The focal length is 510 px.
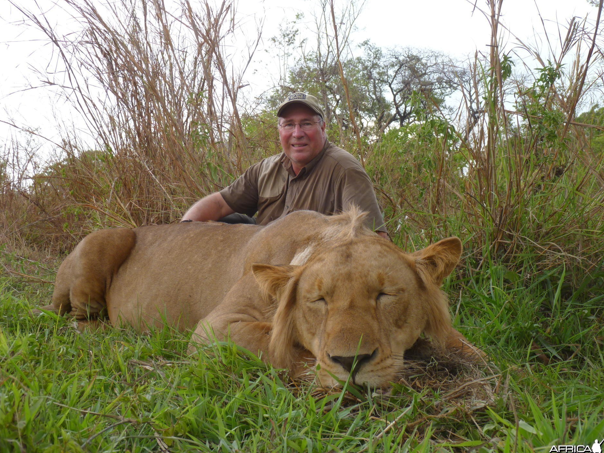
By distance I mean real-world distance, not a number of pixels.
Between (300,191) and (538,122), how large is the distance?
87.6 inches

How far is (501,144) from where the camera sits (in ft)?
13.0

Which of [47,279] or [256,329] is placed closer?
[256,329]

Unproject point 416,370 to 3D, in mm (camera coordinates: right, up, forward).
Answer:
(577, -721, 2577)

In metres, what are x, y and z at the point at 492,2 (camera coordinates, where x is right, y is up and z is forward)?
(1.30, 1.52, 3.50)

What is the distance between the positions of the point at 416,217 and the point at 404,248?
1.04 ft

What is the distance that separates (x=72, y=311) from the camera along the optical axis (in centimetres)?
448

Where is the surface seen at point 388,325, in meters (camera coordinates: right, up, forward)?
(0.41, -0.46, 2.41)

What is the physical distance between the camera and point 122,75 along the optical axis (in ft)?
19.0

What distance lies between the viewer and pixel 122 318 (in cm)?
424

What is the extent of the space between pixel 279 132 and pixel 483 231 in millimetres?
2540

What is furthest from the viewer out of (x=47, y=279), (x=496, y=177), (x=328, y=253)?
(x=47, y=279)

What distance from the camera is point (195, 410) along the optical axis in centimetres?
210

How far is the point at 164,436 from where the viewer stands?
1.93 metres

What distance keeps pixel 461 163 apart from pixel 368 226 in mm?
936

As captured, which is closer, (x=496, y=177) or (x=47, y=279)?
(x=496, y=177)

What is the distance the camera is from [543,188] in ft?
12.8

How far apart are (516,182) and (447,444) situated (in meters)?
2.46

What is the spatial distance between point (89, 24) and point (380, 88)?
16.3 metres

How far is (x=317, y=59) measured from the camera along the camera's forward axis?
757 cm

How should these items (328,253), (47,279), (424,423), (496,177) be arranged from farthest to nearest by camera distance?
(47,279)
(496,177)
(328,253)
(424,423)

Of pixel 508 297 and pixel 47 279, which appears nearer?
pixel 508 297

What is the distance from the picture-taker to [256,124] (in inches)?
281
